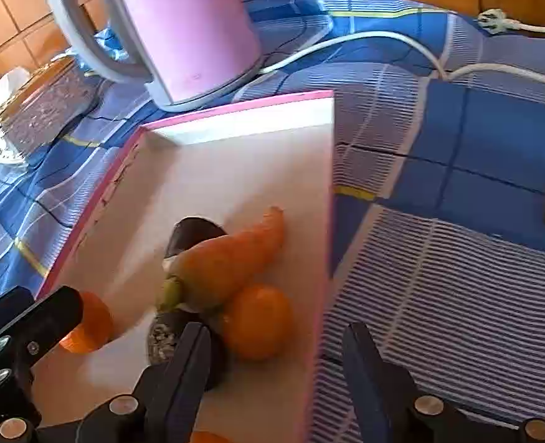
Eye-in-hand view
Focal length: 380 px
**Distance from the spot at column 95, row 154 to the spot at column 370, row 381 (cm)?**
About 42.4 cm, straight-line.

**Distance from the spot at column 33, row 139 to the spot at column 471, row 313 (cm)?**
About 55.5 cm, straight-line.

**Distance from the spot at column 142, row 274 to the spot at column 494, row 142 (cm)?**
About 27.4 cm, straight-line.

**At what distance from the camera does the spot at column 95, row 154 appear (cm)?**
Somewhere near 41.9 cm.

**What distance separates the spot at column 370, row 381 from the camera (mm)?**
Looks like 86 mm.

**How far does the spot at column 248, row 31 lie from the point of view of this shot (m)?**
Somewhere near 0.388 m.

